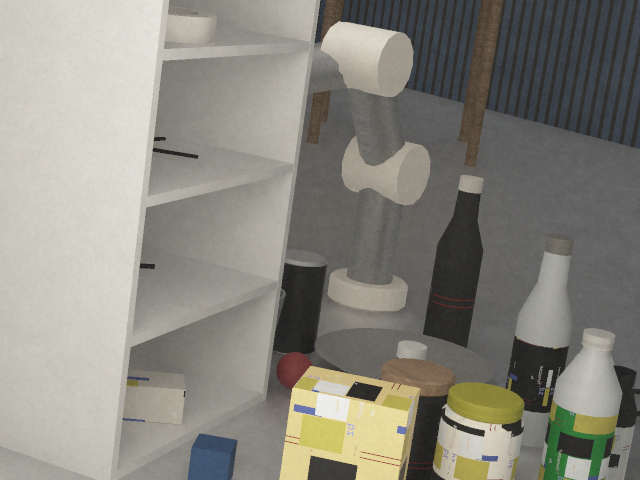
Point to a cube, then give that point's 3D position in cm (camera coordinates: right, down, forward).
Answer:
(212, 458), at (-10.0, 20.3, 128.2)

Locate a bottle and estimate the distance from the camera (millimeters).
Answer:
(583,414), 1306 millimeters

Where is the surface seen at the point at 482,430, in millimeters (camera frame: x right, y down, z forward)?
(144, 169, 1221)

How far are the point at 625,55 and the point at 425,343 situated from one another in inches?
96.84

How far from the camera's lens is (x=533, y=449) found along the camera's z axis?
150.5 centimetres

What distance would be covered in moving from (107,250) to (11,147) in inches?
5.29

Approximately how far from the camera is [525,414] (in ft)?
4.936

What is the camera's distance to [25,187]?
125.8 cm

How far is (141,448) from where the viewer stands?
1.332 m

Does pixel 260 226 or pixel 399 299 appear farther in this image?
pixel 399 299

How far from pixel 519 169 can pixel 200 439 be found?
2.150 m

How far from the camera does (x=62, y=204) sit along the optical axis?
1243 millimetres

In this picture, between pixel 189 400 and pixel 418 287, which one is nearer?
pixel 189 400

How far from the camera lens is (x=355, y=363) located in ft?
5.567

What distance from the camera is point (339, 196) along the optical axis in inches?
106.81

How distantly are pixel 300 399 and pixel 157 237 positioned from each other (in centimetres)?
49.1

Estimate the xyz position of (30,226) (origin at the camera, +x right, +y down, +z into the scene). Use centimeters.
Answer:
(-26.5, -1.2, 126.2)

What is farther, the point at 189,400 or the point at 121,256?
the point at 189,400

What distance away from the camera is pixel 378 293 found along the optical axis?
1934 millimetres
